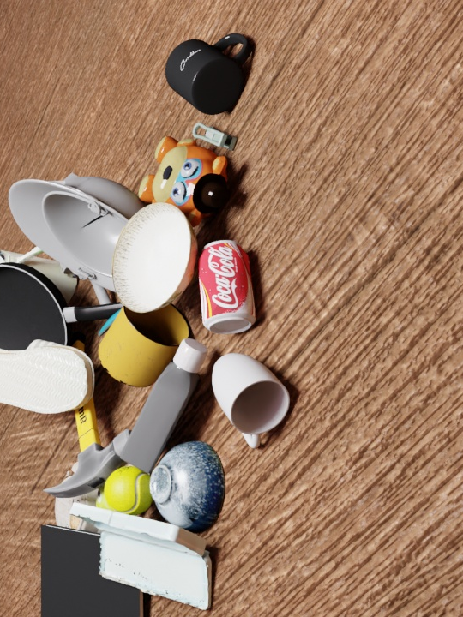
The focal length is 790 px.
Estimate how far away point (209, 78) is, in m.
1.031
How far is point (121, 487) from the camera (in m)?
1.097
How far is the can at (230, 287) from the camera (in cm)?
97.0
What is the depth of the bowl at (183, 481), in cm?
99.4
